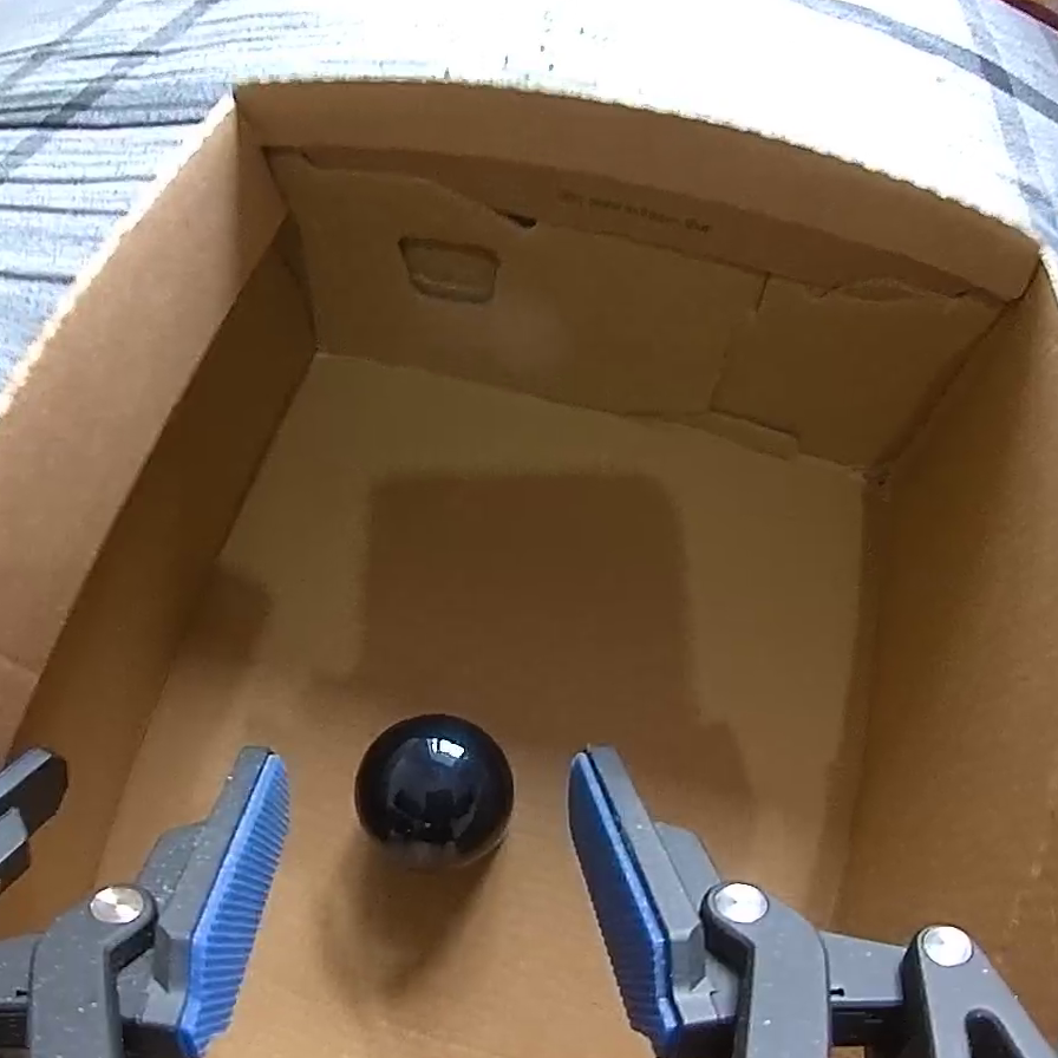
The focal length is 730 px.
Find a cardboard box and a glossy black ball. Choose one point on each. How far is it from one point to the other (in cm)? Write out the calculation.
Cardboard box: pixel (697, 448), depth ≈ 23.0 cm
Glossy black ball: pixel (435, 778), depth ≈ 15.6 cm
Gap in the image plane ≈ 12.4 cm
Depth gap = 23.0 − 15.6 = 7.4 cm
Distance = √(gap in the image plane² + depth gap²) = √(12.4² + 7.4²) = 14.4 cm
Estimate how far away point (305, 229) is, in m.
0.204
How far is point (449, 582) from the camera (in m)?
0.219
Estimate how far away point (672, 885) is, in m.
0.082
